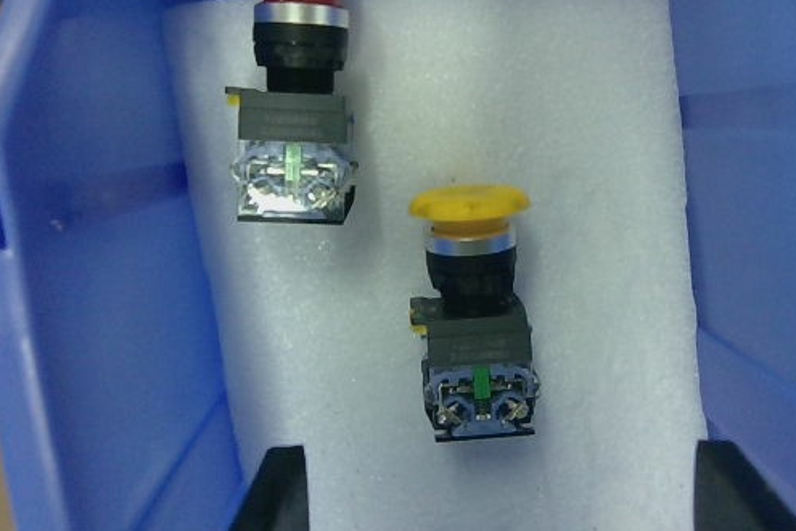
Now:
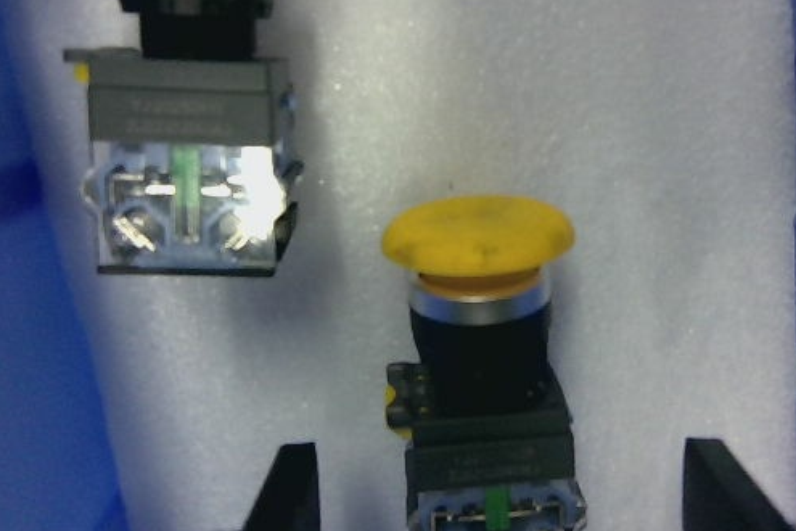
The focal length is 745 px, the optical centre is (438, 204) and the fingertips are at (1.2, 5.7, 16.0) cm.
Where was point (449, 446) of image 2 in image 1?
[450, 338]
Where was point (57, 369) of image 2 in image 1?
[194, 296]
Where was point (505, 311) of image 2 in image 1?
[485, 247]
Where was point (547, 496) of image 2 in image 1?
[514, 374]
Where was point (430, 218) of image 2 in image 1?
[438, 193]
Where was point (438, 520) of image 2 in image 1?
[443, 389]
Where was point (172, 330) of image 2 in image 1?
[268, 275]
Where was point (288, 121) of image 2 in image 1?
[352, 133]
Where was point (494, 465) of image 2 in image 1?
[479, 350]
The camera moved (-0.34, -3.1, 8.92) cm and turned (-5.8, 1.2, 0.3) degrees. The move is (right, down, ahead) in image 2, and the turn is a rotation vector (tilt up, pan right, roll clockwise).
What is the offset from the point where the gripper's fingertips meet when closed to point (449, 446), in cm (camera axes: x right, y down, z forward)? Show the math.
Same point in image 1: (450, 338)
Lens distortion: small
Corrected for the turn = (450, 338) rotated by (5.8, -1.2, -0.3) degrees = (435, 261)
Disparity in y = 261 - 446 = -185 px
Pixels from centre = 261 - 204 = 57 px
Depth = (focal length × move down - pixels from centre × move ahead) / disparity = (745 × (-3.1) - 57 × 8.92) / (-185) = (-2309.5 - 508.44) / (-185) = -2817.94 / (-185) = 15.2 cm
Right of the camera = (x - centre x) × depth / focal length = (449 - 438) × 15.2 / 745 = 0.2 cm
Down from the camera = (y - centre y) × depth / focal length = (446 - 204) × 15.2 / 745 = 4.9 cm
From the fingertips = (right, down, depth) - fingertips = (0.2, 4.9, 15.2) - (1.2, 5.7, 16.0) = (-1.0, -0.8, -0.8) cm
If I closed now, would that point be between the fingertips? yes
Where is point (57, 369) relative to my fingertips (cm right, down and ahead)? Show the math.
Same point in image 1: (194, 296)
Lens distortion: small
Corrected for the turn = (194, 296) rotated by (5.8, -1.2, -0.3) degrees = (179, 222)
Disparity in y = 222 - 369 = -147 px
Pixels from centre = 222 - 204 = 18 px
Depth = (focal length × move down - pixels from centre × move ahead) / disparity = (745 × (-3.1) - 18 × 8.92) / (-147) = (-2309.5 - 160.56) / (-147) = -2470.06 / (-147) = 16.8 cm
Right of the camera = (x - centre x) × depth / focal length = (57 - 438) × 16.8 / 745 = -8.6 cm
Down from the camera = (y - centre y) × depth / focal length = (369 - 204) × 16.8 / 745 = 3.7 cm
From the fingertips = (right, down, depth) - fingertips = (-8.6, 3.7, 16.8) - (1.2, 5.7, 16.0) = (-9.8, -2.0, 0.8) cm
If I closed now, would that point be between the fingertips? no
